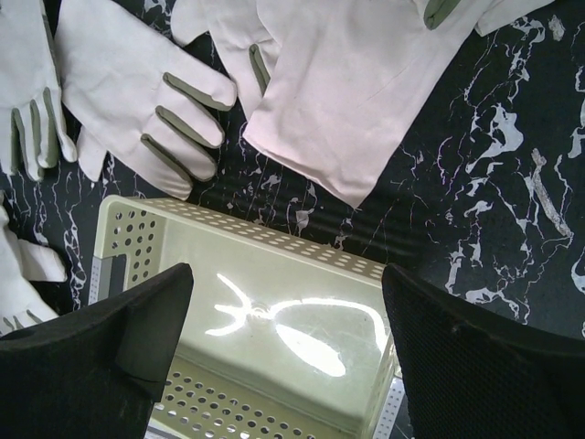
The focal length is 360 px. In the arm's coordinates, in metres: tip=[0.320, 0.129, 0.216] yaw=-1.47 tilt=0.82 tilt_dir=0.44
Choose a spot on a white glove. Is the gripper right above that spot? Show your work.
White glove: at (348, 91)
Going straight down, the gripper lands at: (362, 223)
Offset right in the image ≈ -0.011 m
Offset up in the image ≈ 0.117 m
Image right, in the arm's axes = (cos(yaw), sin(yaw)) = (cos(-1.47), sin(-1.47)) = (0.101, -0.995)
Image up, in the arm's axes = (-sin(yaw), cos(yaw)) = (0.995, 0.101)
Move = offset right × image right + offset up × image up = -0.011 × (0.101, -0.995) + 0.117 × (0.995, 0.101) = (0.115, 0.023) m
Goal = tip + move = (0.320, 0.129) + (0.115, 0.023) = (0.435, 0.152) m
Distance to move = √(0.115² + 0.023²) = 0.117 m
Lined up (within 0.02 m)? 0.117 ≥ 0.02, so no
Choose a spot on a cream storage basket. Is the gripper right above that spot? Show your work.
Cream storage basket: at (285, 354)
Going straight down, the gripper lands at: (362, 223)
Offset right in the image ≈ -0.078 m
Offset up in the image ≈ -0.141 m
Image right, in the arm's axes = (cos(yaw), sin(yaw)) = (cos(-1.47), sin(-1.47)) = (0.101, -0.995)
Image up, in the arm's axes = (-sin(yaw), cos(yaw)) = (0.995, 0.101)
Move = offset right × image right + offset up × image up = -0.078 × (0.101, -0.995) + (-0.141) × (0.995, 0.101) = (-0.148, 0.063) m
Goal = tip + move = (0.320, 0.129) + (-0.148, 0.063) = (0.172, 0.192) m
Distance to move = √((-0.148)² + 0.063²) = 0.161 m
Lined up (within 0.02 m)? 0.161 ≥ 0.02, so no
